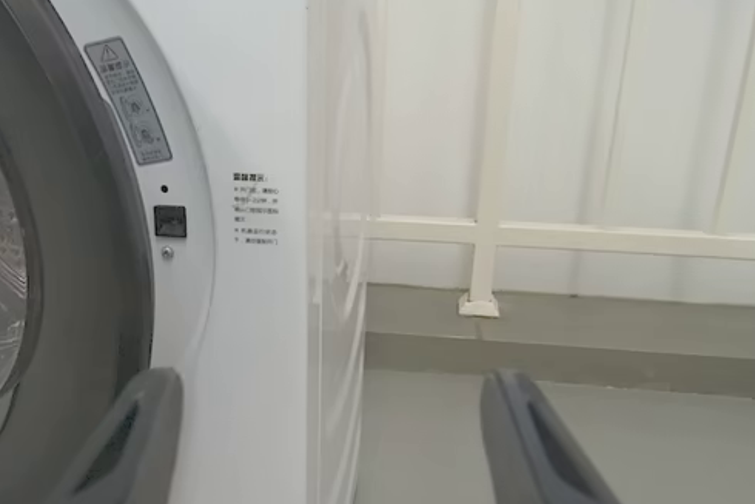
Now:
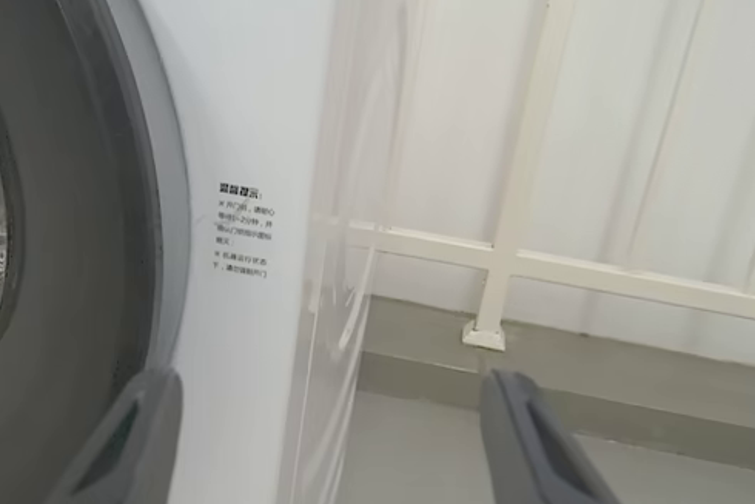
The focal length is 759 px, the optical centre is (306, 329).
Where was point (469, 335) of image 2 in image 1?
[464, 306]
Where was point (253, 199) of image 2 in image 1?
[260, 183]
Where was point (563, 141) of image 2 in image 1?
[529, 115]
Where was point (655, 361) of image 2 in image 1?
[641, 309]
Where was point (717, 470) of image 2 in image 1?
[708, 400]
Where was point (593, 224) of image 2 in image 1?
[567, 189]
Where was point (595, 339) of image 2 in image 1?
[583, 297]
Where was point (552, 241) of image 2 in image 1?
[531, 209]
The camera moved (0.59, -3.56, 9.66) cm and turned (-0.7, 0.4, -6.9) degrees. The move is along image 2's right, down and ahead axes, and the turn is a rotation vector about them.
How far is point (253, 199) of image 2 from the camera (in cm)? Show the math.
In image 1: (260, 183)
Lens distortion: small
Without the rotation = (260, 183) rotated by (0.7, -0.4, 6.9) degrees = (273, 169)
Parallax in y = 169 - 199 = -30 px
Pixels from centre = 169 - 329 = -160 px
Depth = (focal length * move down - pixels from centre * move ahead) / parallax = (759 * (-3.56) - (-160) * 9.66) / (-30) = (-2702.04 - (-1545.6)) / (-30) = -1156.44 / (-30) = 38.5 cm
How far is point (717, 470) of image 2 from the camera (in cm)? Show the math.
In image 1: (708, 400)
Lens distortion: small
Without the rotation = (708, 400) rotated by (0.7, -0.4, 6.9) degrees = (690, 438)
Parallax in y = 438 - 470 = -32 px
Pixels from centre = 438 - 329 = 109 px
Depth = (focal length * move down - pixels from centre * move ahead) / parallax = (759 * (-3.56) - 109 * 9.66) / (-32) = (-2702.04 - 1052.94) / (-32) = -3754.98 / (-32) = 117.3 cm
